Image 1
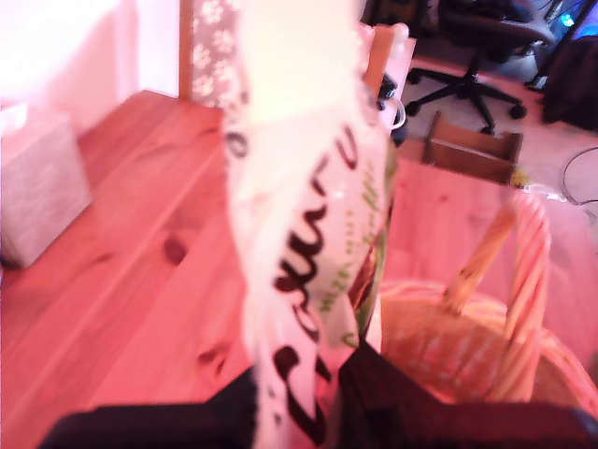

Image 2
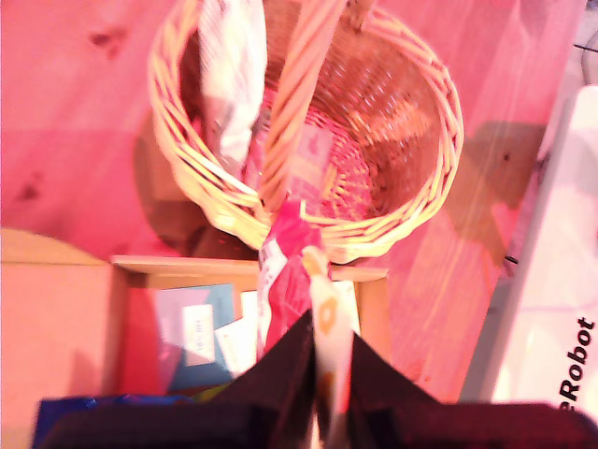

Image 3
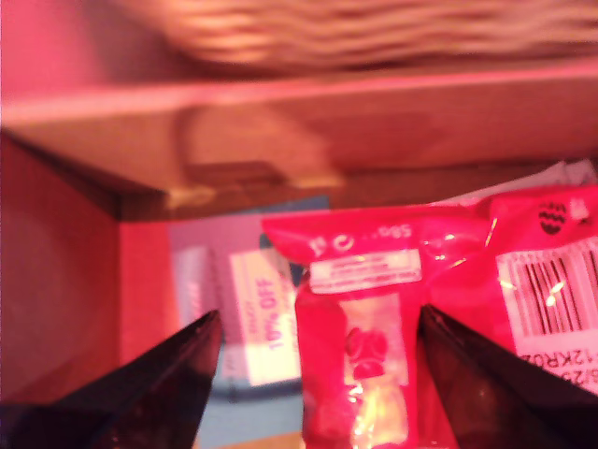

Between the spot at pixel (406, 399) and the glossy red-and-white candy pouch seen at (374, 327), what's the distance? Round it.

2 cm

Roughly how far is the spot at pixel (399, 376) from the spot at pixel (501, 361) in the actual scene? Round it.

4 cm

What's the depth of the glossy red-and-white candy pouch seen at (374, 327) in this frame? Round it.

13 cm

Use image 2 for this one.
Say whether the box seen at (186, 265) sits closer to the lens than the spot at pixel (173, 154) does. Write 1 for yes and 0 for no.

0

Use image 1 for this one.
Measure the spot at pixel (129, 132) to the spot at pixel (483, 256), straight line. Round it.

54 cm

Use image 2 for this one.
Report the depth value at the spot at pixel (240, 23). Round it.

23 cm

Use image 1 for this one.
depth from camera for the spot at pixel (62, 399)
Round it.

36 cm

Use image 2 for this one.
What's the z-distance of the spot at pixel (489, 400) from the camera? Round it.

39 cm

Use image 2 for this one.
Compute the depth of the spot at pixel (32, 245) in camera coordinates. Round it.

25 cm

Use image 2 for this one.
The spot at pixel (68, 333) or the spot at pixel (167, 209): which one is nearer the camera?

The spot at pixel (68, 333)

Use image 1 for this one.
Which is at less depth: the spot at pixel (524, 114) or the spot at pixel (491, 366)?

The spot at pixel (491, 366)

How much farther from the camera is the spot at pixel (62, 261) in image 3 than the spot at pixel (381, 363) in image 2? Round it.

3 cm

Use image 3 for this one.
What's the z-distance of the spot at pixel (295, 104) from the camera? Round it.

10 cm

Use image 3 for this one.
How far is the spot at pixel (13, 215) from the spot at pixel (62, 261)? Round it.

2 cm

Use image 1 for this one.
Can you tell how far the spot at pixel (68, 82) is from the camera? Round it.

57 cm

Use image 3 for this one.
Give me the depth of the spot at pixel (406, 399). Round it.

12 cm

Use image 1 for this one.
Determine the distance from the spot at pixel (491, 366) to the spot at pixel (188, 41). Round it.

62 cm

